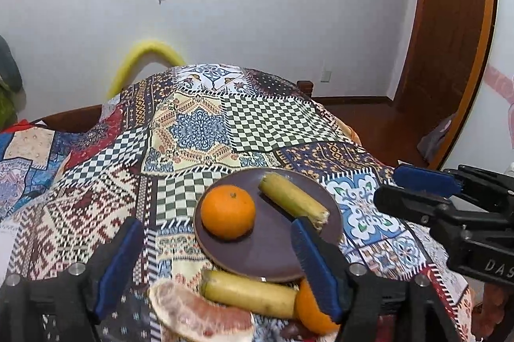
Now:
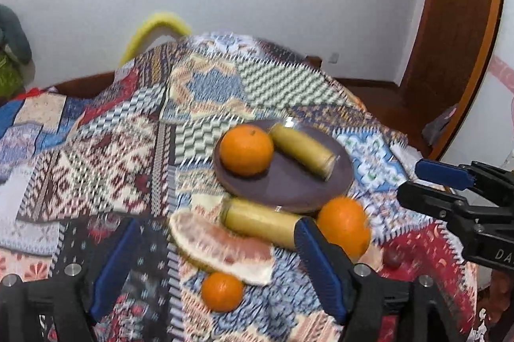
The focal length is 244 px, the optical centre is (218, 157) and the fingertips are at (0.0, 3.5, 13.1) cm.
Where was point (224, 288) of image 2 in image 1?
out of view
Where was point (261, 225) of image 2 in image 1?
[242, 297]
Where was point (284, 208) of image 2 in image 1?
[267, 279]
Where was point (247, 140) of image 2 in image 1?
[228, 203]
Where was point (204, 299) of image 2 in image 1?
out of view
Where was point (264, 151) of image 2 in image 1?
[246, 214]
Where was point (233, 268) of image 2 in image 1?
[212, 340]
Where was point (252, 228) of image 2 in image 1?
[233, 299]
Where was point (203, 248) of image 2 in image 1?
[183, 321]
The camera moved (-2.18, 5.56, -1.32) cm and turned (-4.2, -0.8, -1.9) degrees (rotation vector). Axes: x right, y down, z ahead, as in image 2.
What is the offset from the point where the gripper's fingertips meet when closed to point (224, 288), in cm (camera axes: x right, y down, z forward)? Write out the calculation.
Same point in image 1: out of view, so can't triangulate
Estimated depth ≈ 17.6 cm
Right of the camera ≈ 0.5 cm
Down from the camera ≈ 10.6 cm
From the fingertips = (right, down, depth) - fingertips = (0.5, 10.6, 17.6) - (0.0, 3.5, 13.1) = (0.5, 7.1, 4.5) cm
Between the fingers? no
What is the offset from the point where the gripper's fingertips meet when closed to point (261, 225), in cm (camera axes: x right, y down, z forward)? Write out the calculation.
Same point in image 1: (242, 297)
Lens distortion: too large to triangulate
Estimated depth ≈ 23.3 cm
Right of the camera ≈ 4.3 cm
Down from the camera ≈ 6.8 cm
From the fingertips = (right, down, depth) - fingertips = (4.3, 6.8, 23.3) - (0.0, 3.5, 13.1) = (4.3, 3.3, 10.2) cm
Between the fingers? no
